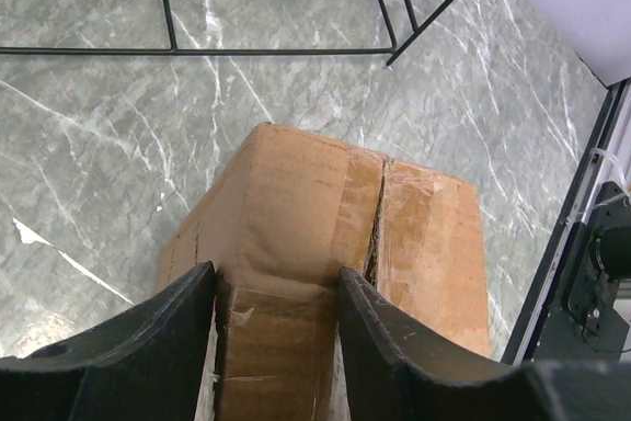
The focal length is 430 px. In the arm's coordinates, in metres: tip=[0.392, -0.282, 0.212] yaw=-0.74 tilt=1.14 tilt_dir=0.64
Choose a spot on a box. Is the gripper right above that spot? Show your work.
Box: pixel (305, 205)
Where the gripper would land: (275, 276)
Offset right in the image ≈ 0.004 m
Offset up in the image ≈ 0.021 m
Image right, in the arm's axes = (cos(yaw), sin(yaw)) = (cos(-0.74), sin(-0.74)) = (0.738, -0.674)
Image up, in the arm's axes = (-sin(yaw), cos(yaw)) = (0.674, 0.738)
Move = offset right × image right + offset up × image up = 0.004 × (0.738, -0.674) + 0.021 × (0.674, 0.738) = (0.017, 0.013) m
New position = tip + move = (0.392, -0.282) + (0.017, 0.013) = (0.409, -0.269) m
Distance to move = √(0.017² + 0.013²) = 0.021 m
Lined up (within 0.02 m)? 0.021 ≥ 0.02, so no
